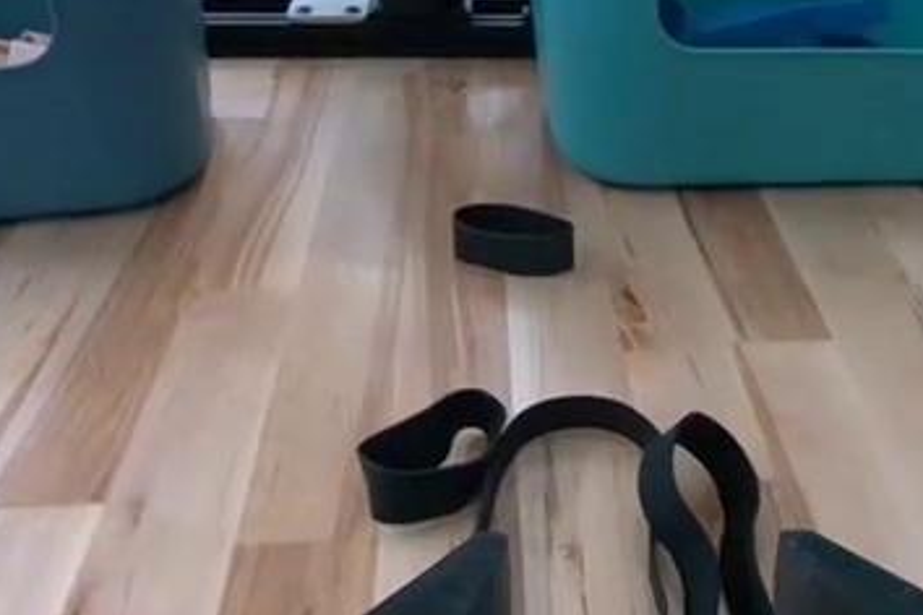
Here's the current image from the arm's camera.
**Question:** How far forward along the gripper's axis does the teal basket at (x=671, y=115) sit relative to the gripper's fingertips?
**Answer:** Roughly 12.6 inches.

**Question:** Which way should the end effector shift to line up with the teal basket at (x=671, y=115), left or right?
**Answer:** Right.

**Question:** what sideways move puts the gripper in line with the light blue basket at (x=63, y=134)?
**Answer:** Left: 9.0 inches.

